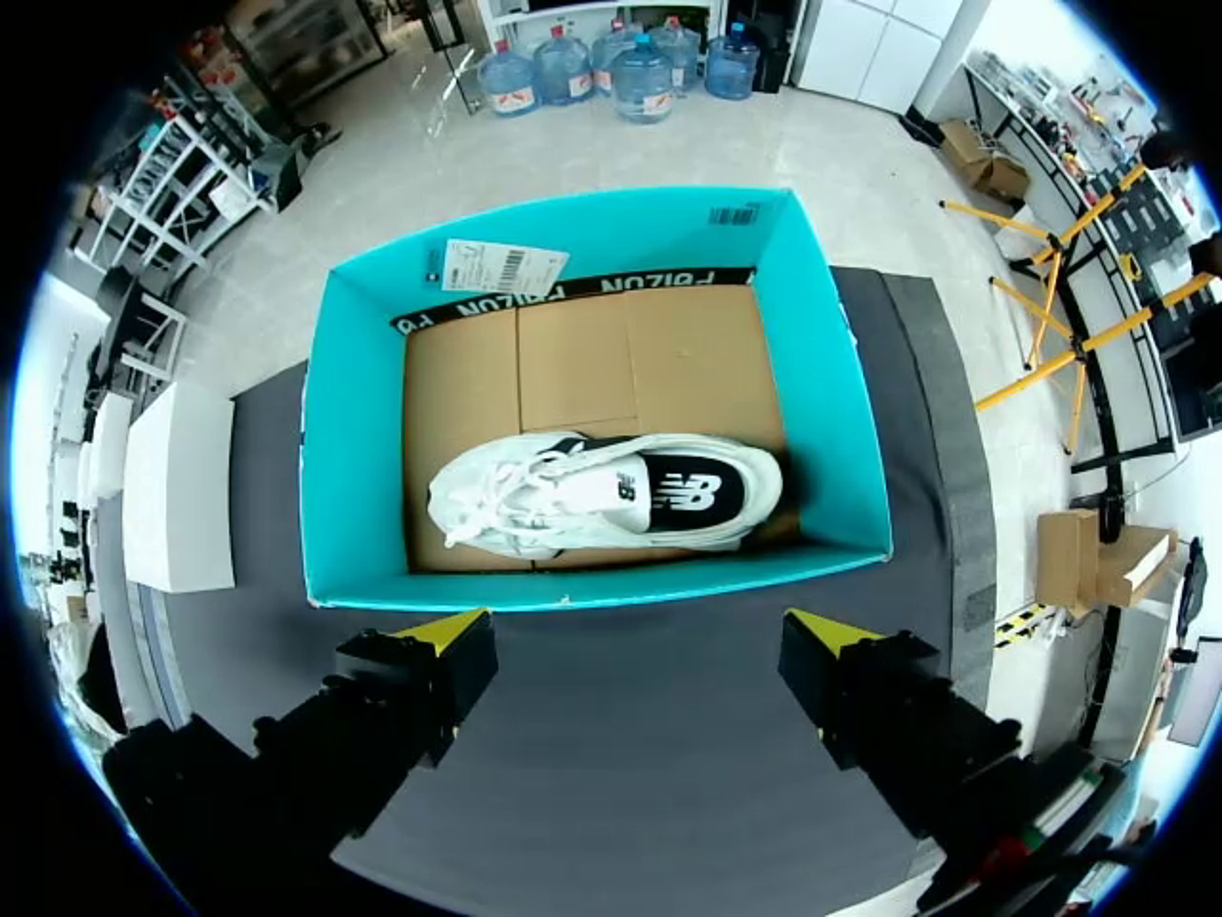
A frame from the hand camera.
> Is the shoe located at column 531, row 495's width bigger than 4 cm?
yep
> What's the z-distance of the paper tag located at column 478, row 266 from the camera?
30.5 cm
